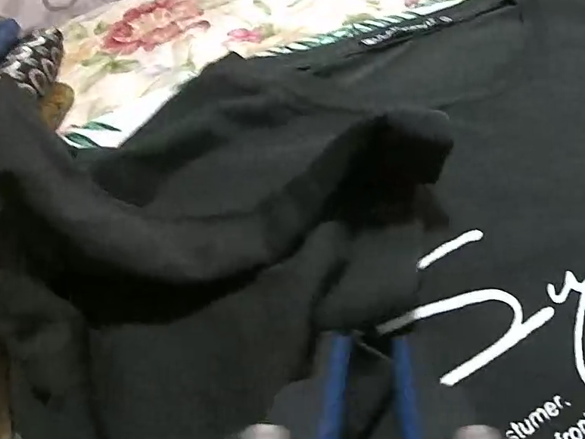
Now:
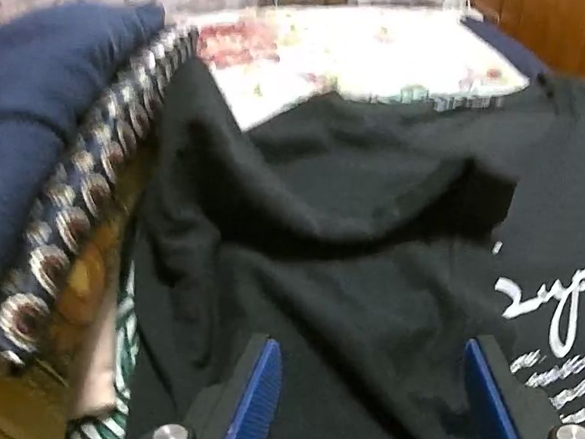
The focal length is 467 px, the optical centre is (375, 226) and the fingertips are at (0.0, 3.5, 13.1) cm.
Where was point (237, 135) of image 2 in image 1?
[67, 173]
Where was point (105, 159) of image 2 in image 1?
out of view
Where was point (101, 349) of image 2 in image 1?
out of view
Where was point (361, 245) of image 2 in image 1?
[259, 269]
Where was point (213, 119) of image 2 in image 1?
[25, 166]
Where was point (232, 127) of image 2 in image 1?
[59, 164]
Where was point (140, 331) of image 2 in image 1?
out of view
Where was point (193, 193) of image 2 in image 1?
[34, 270]
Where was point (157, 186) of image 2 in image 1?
out of view
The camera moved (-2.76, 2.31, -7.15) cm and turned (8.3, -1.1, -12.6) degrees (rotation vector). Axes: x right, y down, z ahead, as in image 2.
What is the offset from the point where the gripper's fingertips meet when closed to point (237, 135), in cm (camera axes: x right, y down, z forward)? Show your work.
Same point in image 1: (67, 173)
Lens distortion: too large to triangulate
Estimated depth ≈ 19.9 cm
Right of the camera ≈ -6.1 cm
Down from the camera ≈ -4.0 cm
Offset = (right, down, depth) - fingertips = (-6.1, -4.0, 19.9) - (0.0, 3.5, 13.1) = (-6.1, -7.5, 6.8) cm
Would closing now pinch that exact spot? no
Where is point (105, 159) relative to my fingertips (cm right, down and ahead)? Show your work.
Same point in image 1: out of view, so can't triangulate
Estimated depth ≈ 14.9 cm
Right of the camera ≈ -9.9 cm
Down from the camera ≈ -2.4 cm
Offset = (right, down, depth) - fingertips = (-9.9, -2.4, 14.9) - (0.0, 3.5, 13.1) = (-9.9, -5.9, 1.8) cm
Would closing now pinch that exact spot? no
